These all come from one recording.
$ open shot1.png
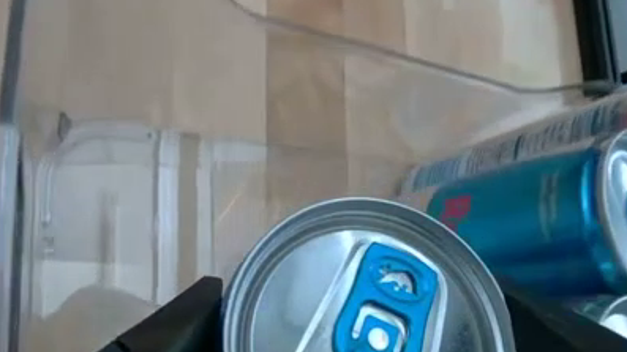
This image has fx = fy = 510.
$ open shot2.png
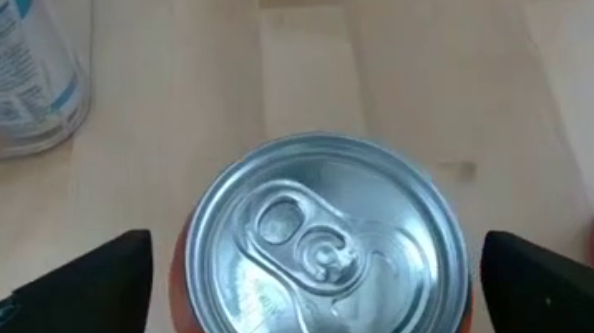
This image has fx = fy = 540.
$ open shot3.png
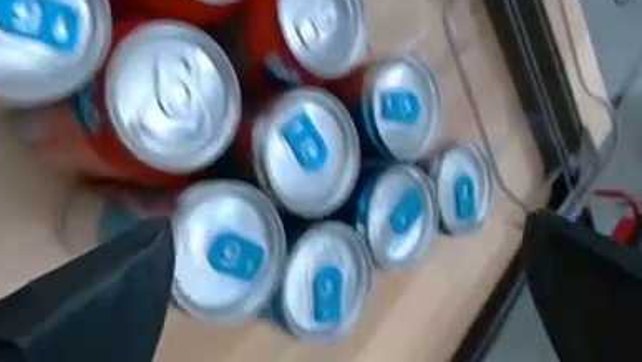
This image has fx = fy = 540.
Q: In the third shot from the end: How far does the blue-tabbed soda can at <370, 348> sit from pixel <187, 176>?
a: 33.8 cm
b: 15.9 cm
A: b
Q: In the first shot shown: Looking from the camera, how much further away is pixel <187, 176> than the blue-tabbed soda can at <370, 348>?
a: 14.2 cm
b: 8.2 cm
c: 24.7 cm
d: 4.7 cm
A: a
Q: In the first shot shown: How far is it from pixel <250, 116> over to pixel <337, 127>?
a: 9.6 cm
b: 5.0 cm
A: b
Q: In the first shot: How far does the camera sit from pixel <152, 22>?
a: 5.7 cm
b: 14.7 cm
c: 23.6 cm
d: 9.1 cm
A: c
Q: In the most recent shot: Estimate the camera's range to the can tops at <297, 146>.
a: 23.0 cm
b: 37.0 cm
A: a
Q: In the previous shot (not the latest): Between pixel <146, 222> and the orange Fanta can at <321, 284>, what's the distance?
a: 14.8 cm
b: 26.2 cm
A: a
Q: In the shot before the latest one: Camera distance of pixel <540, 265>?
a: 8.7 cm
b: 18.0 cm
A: a
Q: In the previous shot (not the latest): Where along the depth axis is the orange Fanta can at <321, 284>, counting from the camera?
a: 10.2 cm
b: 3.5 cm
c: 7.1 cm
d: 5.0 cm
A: a
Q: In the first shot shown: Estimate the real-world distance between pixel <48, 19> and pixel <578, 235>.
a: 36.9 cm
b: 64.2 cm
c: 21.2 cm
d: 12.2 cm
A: c
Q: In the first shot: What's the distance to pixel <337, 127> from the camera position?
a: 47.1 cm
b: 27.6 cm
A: b
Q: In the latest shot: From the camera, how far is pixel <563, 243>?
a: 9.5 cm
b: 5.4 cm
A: a
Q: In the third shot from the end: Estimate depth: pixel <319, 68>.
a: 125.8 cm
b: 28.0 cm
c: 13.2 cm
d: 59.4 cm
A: b
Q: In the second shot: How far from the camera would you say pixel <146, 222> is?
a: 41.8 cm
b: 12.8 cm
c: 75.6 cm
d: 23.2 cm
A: d
